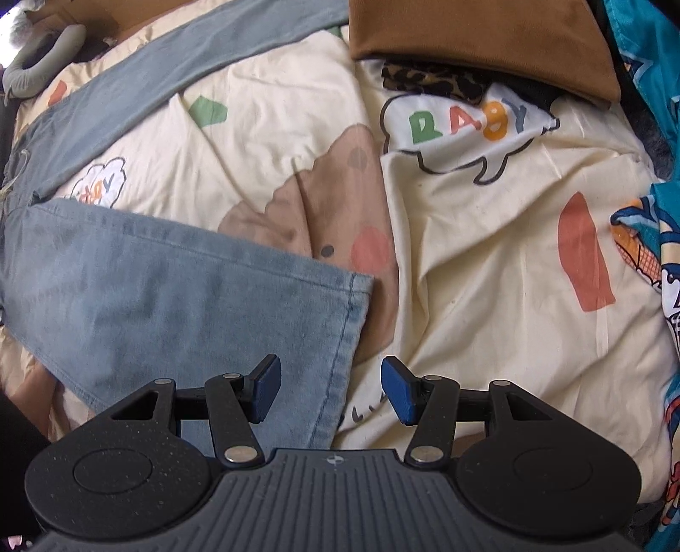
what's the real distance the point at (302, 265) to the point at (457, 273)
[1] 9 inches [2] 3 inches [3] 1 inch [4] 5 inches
[4] 5 inches
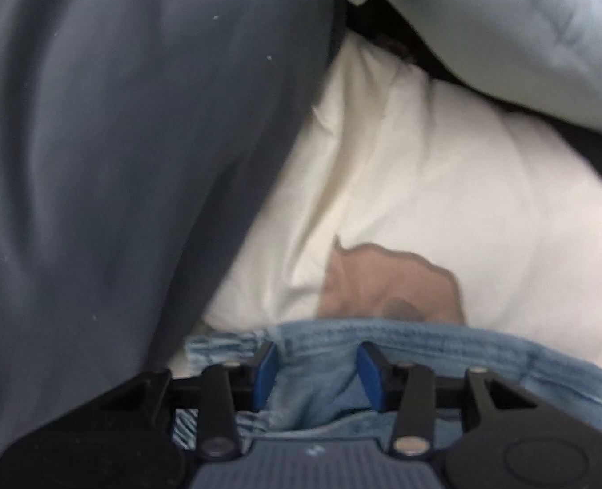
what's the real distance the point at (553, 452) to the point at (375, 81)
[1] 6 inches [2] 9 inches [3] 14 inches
[1] 6 inches
